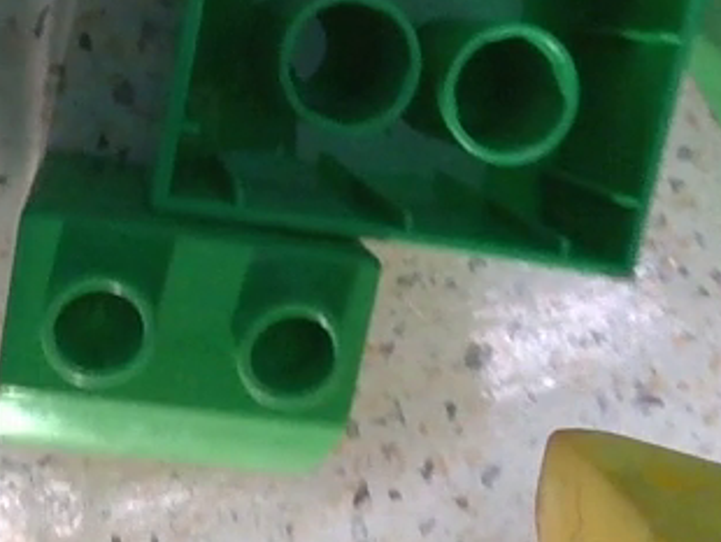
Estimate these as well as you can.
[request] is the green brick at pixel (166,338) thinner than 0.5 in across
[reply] no
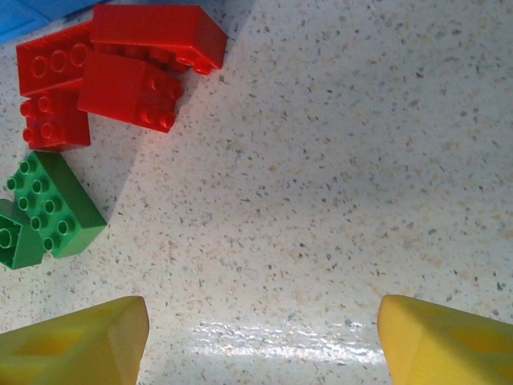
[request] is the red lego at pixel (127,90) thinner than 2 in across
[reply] yes
